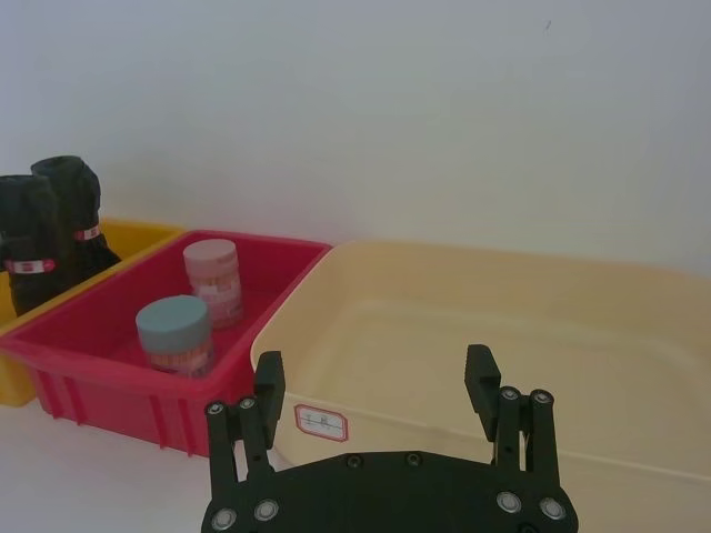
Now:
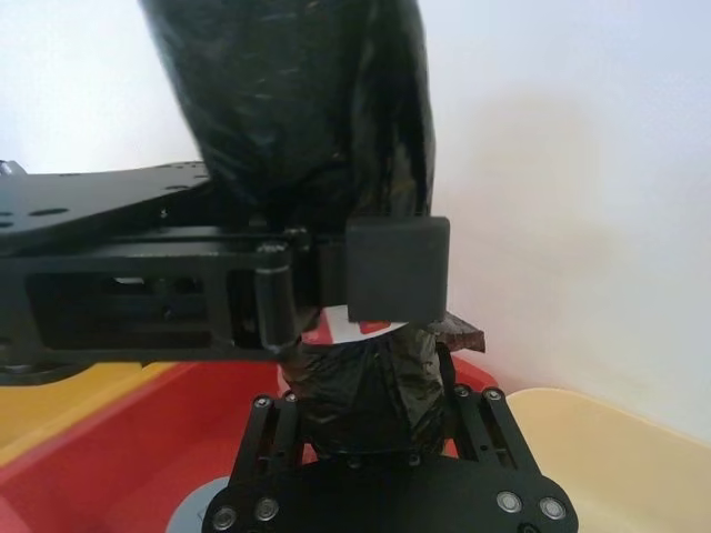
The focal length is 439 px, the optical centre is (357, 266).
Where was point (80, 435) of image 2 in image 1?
[58, 312]
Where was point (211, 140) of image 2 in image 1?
moved
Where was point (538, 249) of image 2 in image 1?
[336, 153]
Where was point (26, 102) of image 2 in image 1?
out of view
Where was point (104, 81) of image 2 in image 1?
out of view
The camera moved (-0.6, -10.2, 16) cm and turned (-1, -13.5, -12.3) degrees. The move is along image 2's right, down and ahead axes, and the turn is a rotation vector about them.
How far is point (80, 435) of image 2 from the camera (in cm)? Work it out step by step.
In image 1: (58, 312)
Lens distortion: small
With the camera's turn undone = (58, 312) rotated by (1, 13.5, 12.3) degrees = (188, 253)
Shift in y = 253 - 435 = -182 px
Pixels from centre = 253 - 266 = -13 px
Depth = (focal length * move down - pixels from centre * move ahead) / shift = (439 * (-10.2) - (-13) * 16) / (-182) = (-4477.8 - (-208)) / (-182) = -4269.8 / (-182) = 23.5 cm
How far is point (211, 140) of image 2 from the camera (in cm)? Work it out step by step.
In image 1: it moved, so can't triangulate
Depth by eye ≈ 8.0 cm
